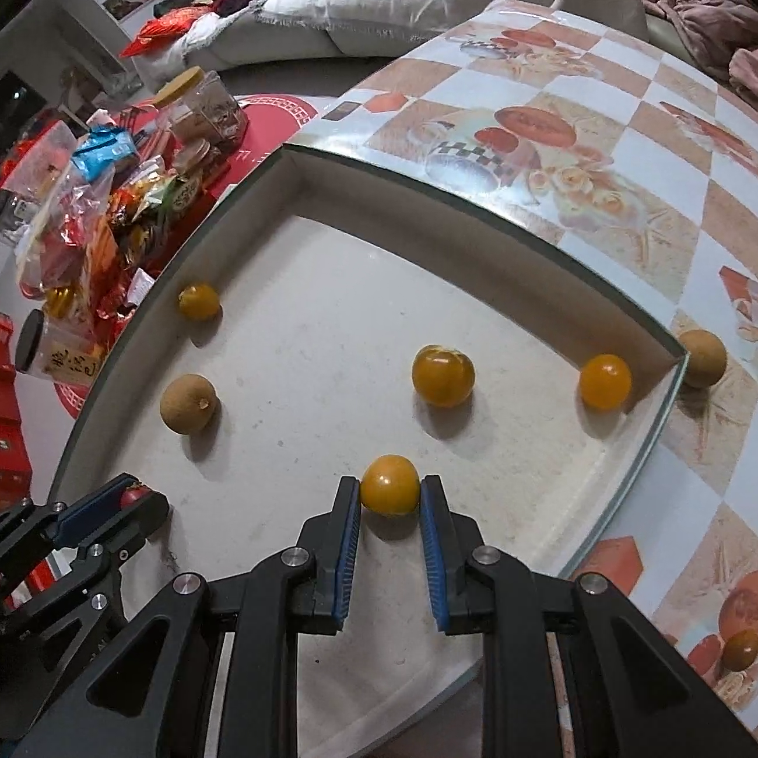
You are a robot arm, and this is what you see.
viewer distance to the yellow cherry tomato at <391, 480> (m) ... 0.116
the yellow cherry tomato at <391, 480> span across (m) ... 0.020
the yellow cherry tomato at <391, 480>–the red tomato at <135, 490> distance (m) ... 0.133
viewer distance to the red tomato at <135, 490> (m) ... 0.144
